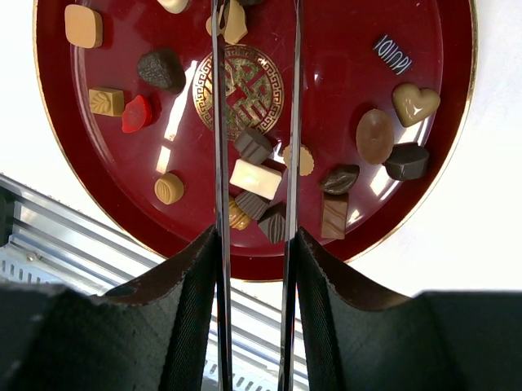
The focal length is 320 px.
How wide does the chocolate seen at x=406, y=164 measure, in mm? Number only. 25
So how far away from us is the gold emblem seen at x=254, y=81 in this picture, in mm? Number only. 231
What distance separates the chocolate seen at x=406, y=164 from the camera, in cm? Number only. 20.7
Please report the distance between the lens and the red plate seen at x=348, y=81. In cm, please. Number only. 21.9
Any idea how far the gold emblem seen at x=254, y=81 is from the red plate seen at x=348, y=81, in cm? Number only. 6.6
